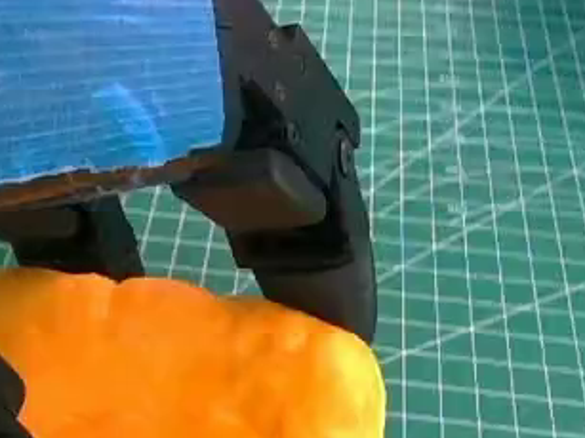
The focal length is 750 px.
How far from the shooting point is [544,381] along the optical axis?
20.2 cm

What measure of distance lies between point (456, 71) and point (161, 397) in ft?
0.669

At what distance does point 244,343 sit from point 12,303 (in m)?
0.039

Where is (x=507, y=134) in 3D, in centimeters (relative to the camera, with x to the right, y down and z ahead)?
(7.3, -2.8, 26.5)

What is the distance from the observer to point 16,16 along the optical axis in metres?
0.062

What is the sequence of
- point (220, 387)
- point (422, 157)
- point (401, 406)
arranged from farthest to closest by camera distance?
point (422, 157)
point (401, 406)
point (220, 387)

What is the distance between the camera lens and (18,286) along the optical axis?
12.3 centimetres

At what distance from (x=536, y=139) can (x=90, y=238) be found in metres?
0.178

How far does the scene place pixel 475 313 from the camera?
0.703 ft

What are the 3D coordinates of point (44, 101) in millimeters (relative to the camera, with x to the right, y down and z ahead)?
(-22, -10, 64)

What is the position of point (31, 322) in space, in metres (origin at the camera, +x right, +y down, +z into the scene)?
(-0.043, 0.017, 0.120)

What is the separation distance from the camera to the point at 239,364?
119mm

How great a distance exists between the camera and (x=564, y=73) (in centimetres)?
29.1

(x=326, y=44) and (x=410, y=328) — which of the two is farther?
(x=326, y=44)

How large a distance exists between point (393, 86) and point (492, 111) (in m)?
0.036

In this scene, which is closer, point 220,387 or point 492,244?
point 220,387

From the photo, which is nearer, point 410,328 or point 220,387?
point 220,387

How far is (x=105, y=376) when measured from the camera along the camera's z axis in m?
0.116

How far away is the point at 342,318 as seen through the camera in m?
0.130

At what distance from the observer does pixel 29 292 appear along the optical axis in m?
0.123

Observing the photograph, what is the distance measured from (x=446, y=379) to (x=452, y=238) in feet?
0.162

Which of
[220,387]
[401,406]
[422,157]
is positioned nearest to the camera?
[220,387]
